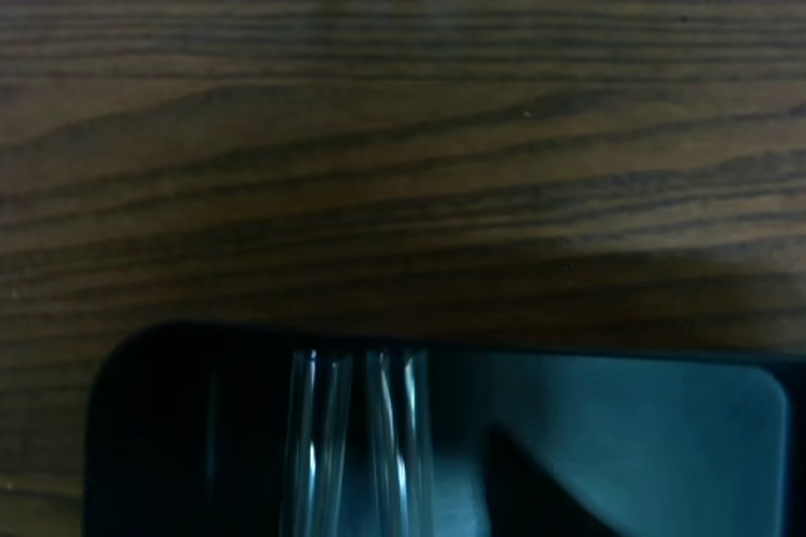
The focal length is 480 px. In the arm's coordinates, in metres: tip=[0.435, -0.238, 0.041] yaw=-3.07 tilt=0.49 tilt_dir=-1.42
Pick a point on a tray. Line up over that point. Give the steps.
Tray: pixel (660, 403)
Spot straight below the gripper: (390, 395)
Gap right in the picture ≈ 0.079 m
Gap up in the picture ≈ 0.000 m
Picture right, in the arm's axes = (cos(yaw), sin(yaw)) = (cos(-3.07), sin(-3.07)) = (-0.997, -0.072)
Picture up, in the arm's axes = (-sin(yaw), cos(yaw)) = (0.072, -0.997)
Move = gap right * picture right + gap up * picture up = 0.079 * (-0.997, -0.072) + 0.000 * (0.072, -0.997) = (-0.079, -0.006) m
Goal = tip + move = (0.435, -0.238) + (-0.079, -0.006) = (0.356, -0.244) m
Length of the move = sqrt((-0.079)^2 + (-0.006)^2) = 0.079 m
Lined up already (within 0.02 m)? 0.079 >= 0.02, so no
